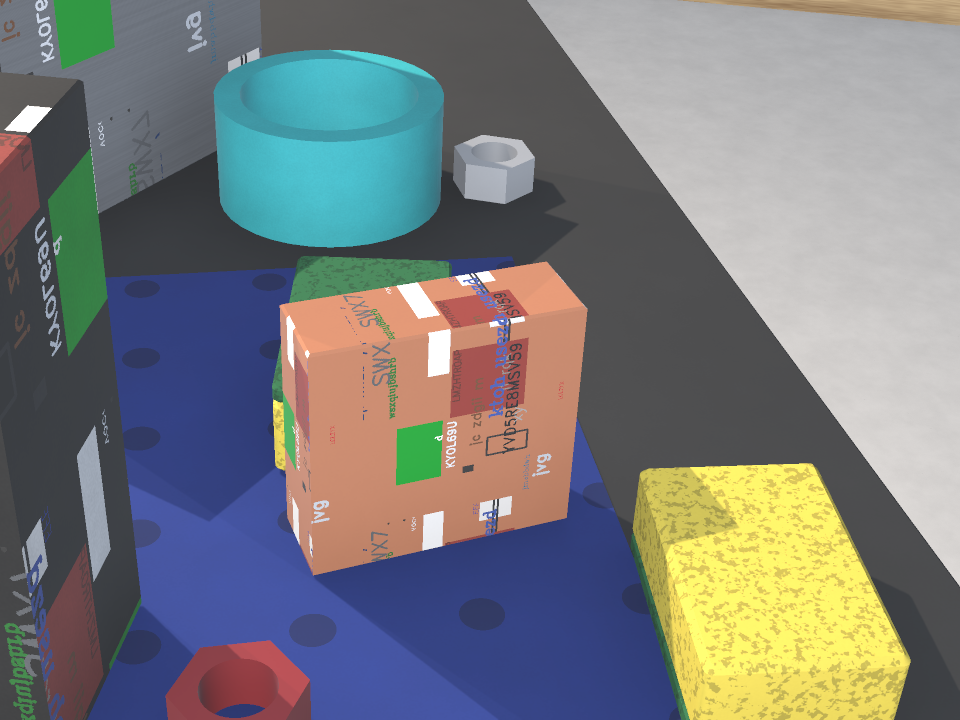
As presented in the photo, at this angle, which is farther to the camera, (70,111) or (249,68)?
(249,68)

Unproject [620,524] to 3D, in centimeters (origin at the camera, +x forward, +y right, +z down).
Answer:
(46.8, 4.5, 5.3)

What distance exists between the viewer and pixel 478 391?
425mm

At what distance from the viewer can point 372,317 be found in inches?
16.26

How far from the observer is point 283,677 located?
0.38 metres

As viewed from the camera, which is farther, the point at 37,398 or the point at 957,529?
the point at 957,529

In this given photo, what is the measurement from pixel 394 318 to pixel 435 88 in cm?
24.4

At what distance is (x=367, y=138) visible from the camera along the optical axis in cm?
58.8

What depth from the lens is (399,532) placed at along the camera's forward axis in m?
0.44

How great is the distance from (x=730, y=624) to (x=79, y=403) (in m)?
0.18

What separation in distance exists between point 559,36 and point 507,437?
2.58 meters

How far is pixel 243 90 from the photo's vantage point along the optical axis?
0.63 metres

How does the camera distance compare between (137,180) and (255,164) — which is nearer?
(255,164)

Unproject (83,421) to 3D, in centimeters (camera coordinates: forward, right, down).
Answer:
(36.1, -9.8, 1.5)

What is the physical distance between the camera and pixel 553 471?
454 millimetres

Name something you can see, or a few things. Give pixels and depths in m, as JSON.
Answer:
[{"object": "nut", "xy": [493, 169], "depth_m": 0.641}]

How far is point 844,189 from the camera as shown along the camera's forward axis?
2404 mm

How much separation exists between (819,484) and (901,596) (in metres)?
0.04
